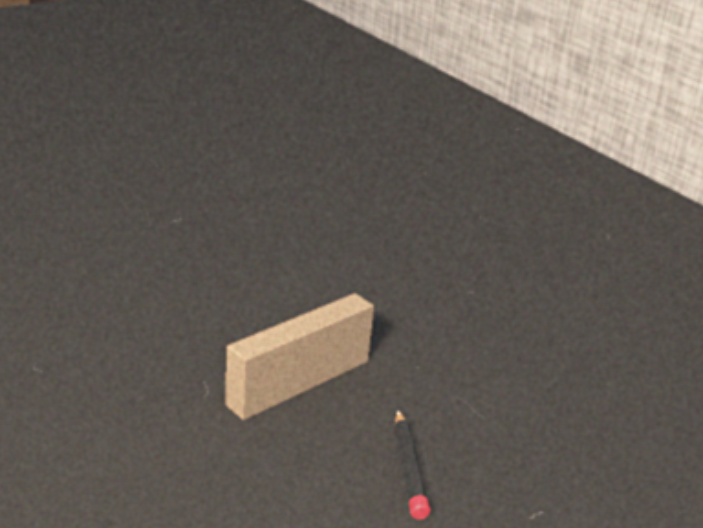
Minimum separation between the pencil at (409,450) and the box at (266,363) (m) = 0.055
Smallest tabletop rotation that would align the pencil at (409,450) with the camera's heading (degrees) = 9
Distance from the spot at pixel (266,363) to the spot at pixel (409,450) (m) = 0.100
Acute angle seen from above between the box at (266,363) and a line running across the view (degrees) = 42
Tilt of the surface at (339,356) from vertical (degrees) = 0
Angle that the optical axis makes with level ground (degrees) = 31
